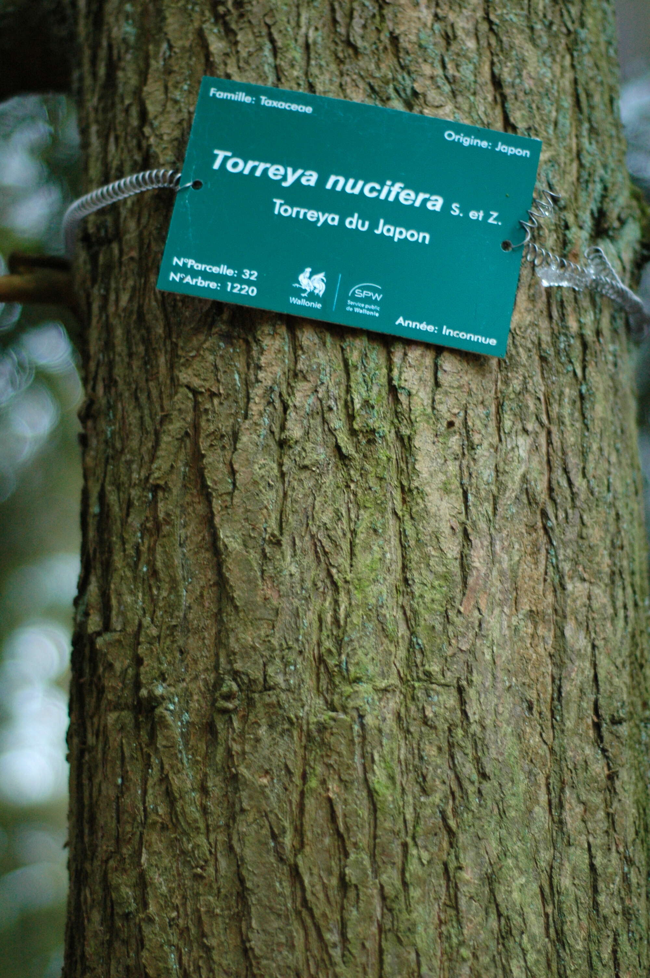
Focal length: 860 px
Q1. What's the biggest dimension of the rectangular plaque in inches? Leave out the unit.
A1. 5.7

